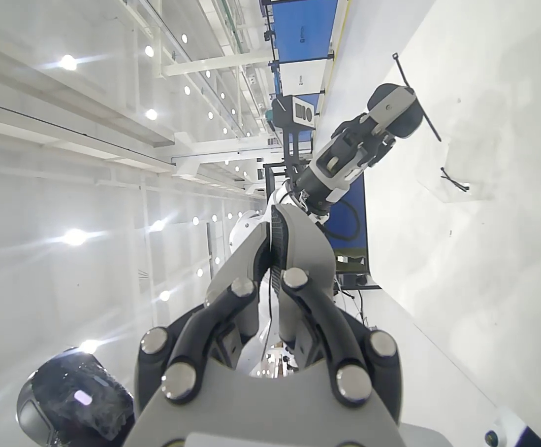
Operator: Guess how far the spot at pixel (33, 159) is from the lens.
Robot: 8 ft.
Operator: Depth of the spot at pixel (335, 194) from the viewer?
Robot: 1 ft.
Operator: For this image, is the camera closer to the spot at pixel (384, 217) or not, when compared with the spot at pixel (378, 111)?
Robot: No.
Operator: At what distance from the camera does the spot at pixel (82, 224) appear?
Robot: 10 ft.
